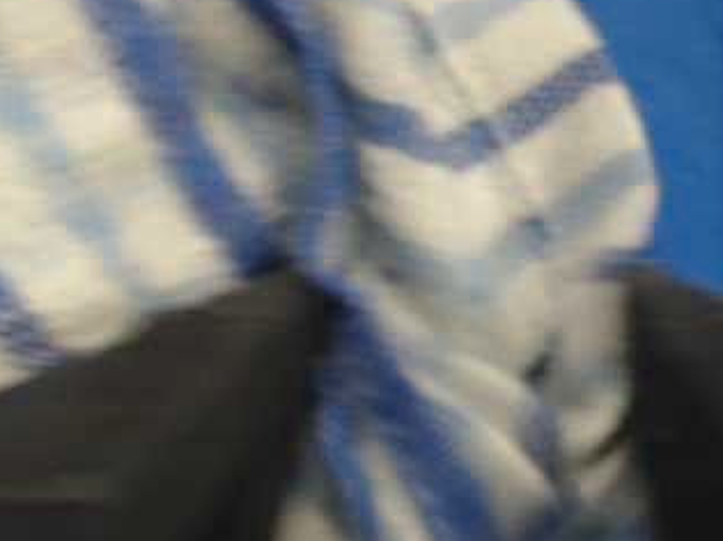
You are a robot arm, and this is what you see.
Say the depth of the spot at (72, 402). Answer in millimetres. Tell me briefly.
114 millimeters or so.
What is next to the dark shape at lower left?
A striped white and blue cloth.
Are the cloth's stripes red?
No, they're blue.
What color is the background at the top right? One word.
Blue
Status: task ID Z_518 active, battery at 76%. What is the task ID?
The task ID is Z_518.
